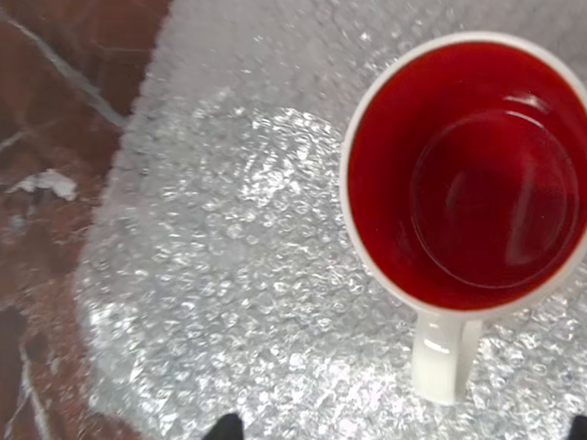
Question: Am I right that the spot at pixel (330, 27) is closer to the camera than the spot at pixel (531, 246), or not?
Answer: nope

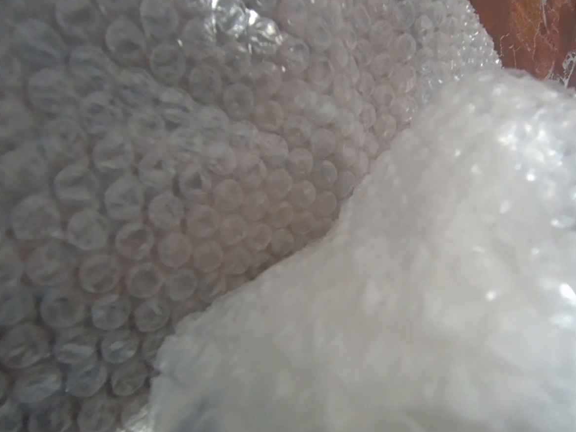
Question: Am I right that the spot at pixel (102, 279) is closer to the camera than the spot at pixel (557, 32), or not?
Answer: yep

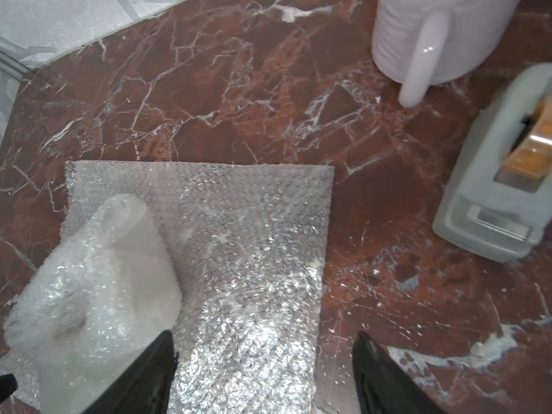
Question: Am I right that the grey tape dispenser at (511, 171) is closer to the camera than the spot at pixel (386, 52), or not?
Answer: yep

